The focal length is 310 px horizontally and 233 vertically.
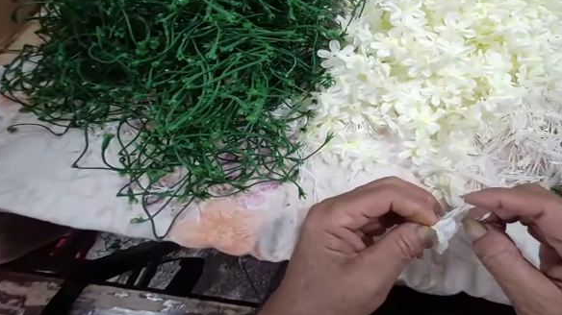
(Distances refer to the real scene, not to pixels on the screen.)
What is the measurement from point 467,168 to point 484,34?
0.148m

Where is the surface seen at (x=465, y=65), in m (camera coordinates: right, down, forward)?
(0.143, -0.091, 0.200)

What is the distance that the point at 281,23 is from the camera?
0.246 metres

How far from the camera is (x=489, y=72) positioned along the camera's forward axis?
19.4 centimetres

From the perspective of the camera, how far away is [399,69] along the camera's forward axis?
23.2cm

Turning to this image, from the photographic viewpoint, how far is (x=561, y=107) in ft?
0.619

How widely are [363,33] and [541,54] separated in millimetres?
151

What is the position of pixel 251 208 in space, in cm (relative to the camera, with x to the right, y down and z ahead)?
(-1.9, 5.0, 27.9)

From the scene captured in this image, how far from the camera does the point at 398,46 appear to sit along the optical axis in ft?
0.720

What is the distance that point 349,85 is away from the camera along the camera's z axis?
0.771 feet

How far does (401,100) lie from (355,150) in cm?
6.7

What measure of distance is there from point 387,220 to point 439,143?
95mm

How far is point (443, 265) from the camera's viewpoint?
22.2cm

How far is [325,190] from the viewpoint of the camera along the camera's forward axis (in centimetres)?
26.0

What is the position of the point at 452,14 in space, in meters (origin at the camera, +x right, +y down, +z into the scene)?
(0.130, -0.143, 0.188)

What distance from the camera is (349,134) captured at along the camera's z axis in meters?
0.255
